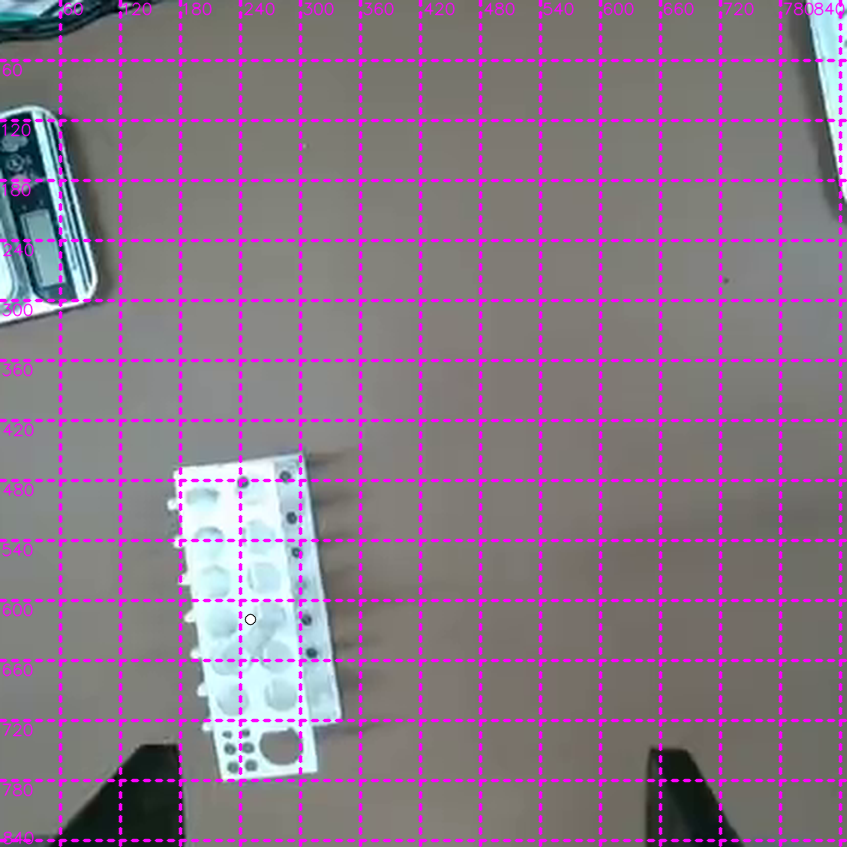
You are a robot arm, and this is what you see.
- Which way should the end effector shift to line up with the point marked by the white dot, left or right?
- Left.
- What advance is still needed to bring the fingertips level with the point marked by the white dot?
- Approx. 38.3 cm.
